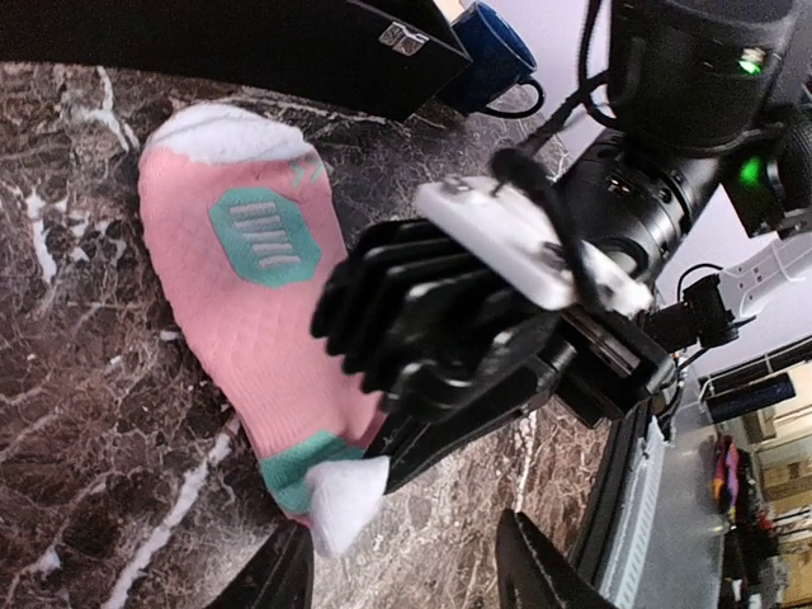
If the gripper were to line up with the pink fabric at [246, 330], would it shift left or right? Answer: left
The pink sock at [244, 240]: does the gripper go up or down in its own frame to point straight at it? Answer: up
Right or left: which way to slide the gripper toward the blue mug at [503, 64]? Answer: right
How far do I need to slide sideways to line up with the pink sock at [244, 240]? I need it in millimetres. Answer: 66 millimetres to the left
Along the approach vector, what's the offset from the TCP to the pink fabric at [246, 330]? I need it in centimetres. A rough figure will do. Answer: approx. 8 centimetres
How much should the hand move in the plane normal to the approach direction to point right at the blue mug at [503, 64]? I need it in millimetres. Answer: 94 millimetres to the right / 144 millimetres up
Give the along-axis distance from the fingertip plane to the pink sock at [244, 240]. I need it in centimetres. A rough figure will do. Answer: approx. 11 centimetres
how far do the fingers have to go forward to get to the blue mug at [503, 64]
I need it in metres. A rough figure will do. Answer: approx. 0.34 metres
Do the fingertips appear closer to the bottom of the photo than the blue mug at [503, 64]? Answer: yes
